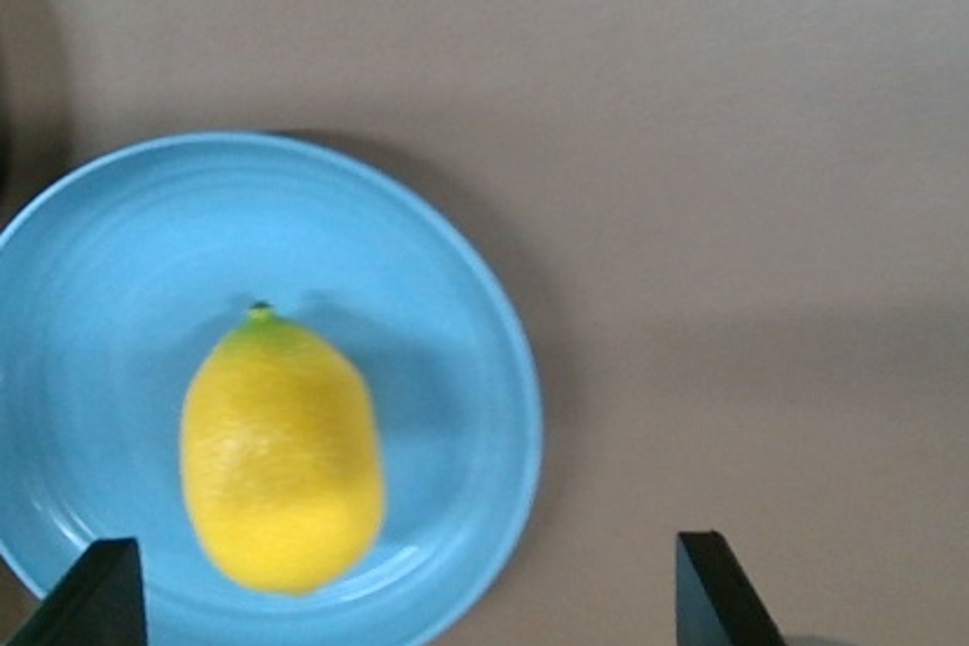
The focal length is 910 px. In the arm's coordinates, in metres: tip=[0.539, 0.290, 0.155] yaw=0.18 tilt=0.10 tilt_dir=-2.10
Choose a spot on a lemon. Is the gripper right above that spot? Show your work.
Lemon: pixel (282, 457)
Going straight down, the gripper lands at: (461, 318)
Offset right in the image ≈ -0.050 m
Offset up in the image ≈ -0.029 m
Image right, in the arm's axes = (cos(yaw), sin(yaw)) = (cos(0.18), sin(0.18)) = (0.984, 0.179)
Image up, in the arm's axes = (-sin(yaw), cos(yaw)) = (-0.179, 0.984)
Move = offset right × image right + offset up × image up = -0.050 × (0.984, 0.179) + (-0.029) × (-0.179, 0.984) = (-0.044, -0.037) m
New position = tip + move = (0.539, 0.290) + (-0.044, -0.037) = (0.495, 0.253) m
Length of the move = √((-0.044)² + (-0.037)²) = 0.057 m
Lined up (within 0.02 m)? 0.057 ≥ 0.02, so no
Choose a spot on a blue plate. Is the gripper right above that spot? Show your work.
Blue plate: pixel (99, 305)
Going straight down, the gripper lands at: (461, 318)
Offset right in the image ≈ -0.123 m
Offset up in the image ≈ 0.003 m
Image right, in the arm's axes = (cos(yaw), sin(yaw)) = (cos(0.18), sin(0.18)) = (0.984, 0.179)
Image up, in the arm's axes = (-sin(yaw), cos(yaw)) = (-0.179, 0.984)
Move = offset right × image right + offset up × image up = -0.123 × (0.984, 0.179) + 0.003 × (-0.179, 0.984) = (-0.122, -0.019) m
New position = tip + move = (0.539, 0.290) + (-0.122, -0.019) = (0.417, 0.271) m
Length of the move = √((-0.122)² + (-0.019)²) = 0.123 m
Lined up (within 0.02 m)? 0.123 ≥ 0.02, so no
